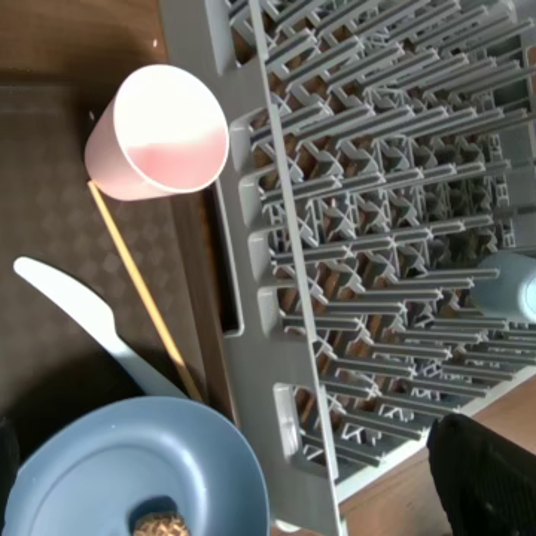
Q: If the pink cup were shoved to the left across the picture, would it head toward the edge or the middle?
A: the edge
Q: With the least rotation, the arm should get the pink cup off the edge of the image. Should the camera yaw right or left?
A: right
